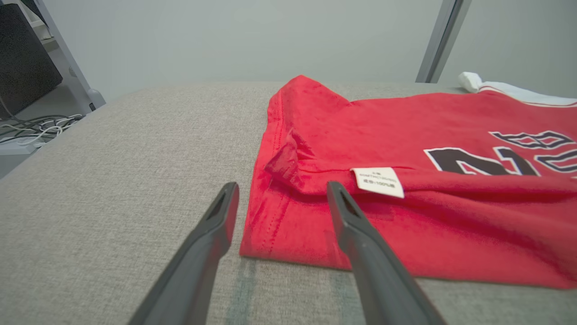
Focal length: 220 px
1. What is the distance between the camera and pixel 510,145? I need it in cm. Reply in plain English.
The distance from the camera to pixel 510,145 comes out to 18.7 cm.
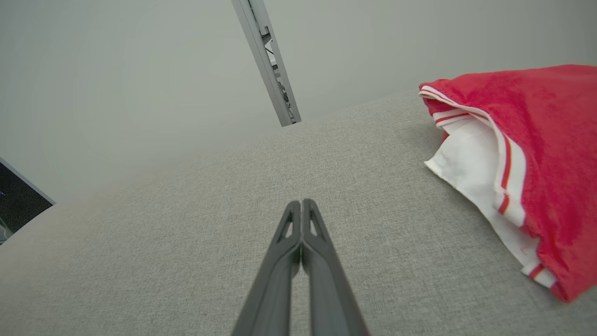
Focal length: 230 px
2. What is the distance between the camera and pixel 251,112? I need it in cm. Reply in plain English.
The distance from the camera to pixel 251,112 comes out to 69.1 cm.
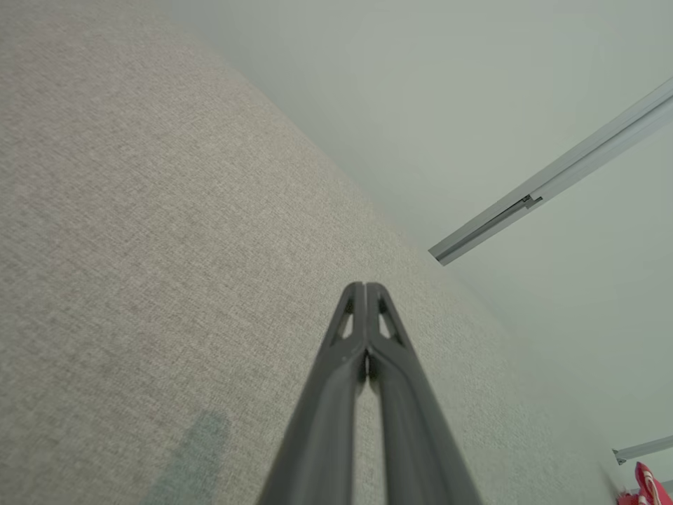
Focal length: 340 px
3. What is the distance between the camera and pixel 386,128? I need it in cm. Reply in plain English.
The distance from the camera to pixel 386,128 comes out to 65.1 cm.
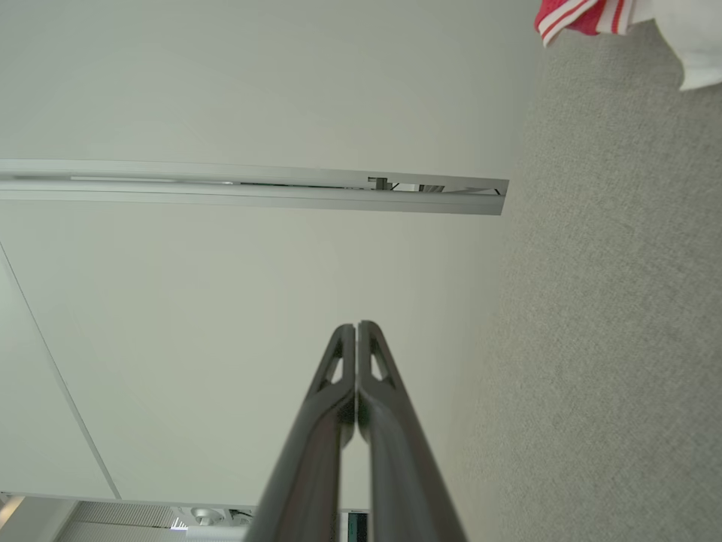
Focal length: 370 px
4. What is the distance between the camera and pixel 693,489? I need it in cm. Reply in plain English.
The distance from the camera to pixel 693,489 comes out to 13.9 cm.
